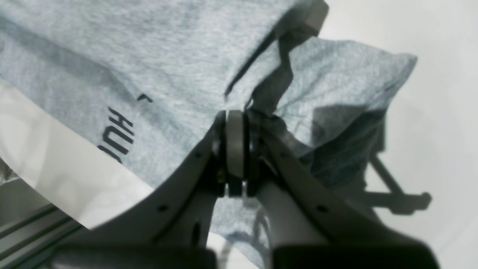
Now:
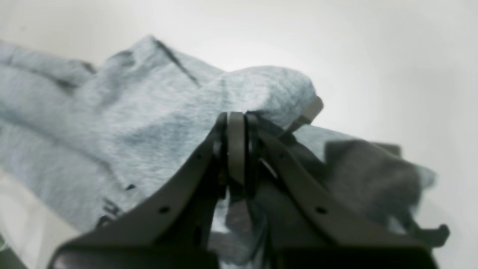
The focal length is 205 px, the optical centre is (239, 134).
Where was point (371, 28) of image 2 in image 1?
out of view
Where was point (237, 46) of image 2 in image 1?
out of view
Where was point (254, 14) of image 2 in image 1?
out of view
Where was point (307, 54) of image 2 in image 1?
out of view
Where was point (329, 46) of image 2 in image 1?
out of view
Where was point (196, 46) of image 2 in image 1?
out of view
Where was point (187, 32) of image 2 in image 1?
out of view
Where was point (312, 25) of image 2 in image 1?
out of view
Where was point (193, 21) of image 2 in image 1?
out of view
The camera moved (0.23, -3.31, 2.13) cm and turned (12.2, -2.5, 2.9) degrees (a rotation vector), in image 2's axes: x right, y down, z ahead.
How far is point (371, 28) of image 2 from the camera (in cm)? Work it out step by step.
In image 1: out of view, so can't triangulate
Estimated depth ≈ 15.2 cm
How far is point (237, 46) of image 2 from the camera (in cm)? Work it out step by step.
In image 1: out of view, so can't triangulate
Estimated depth ≈ 18.1 cm
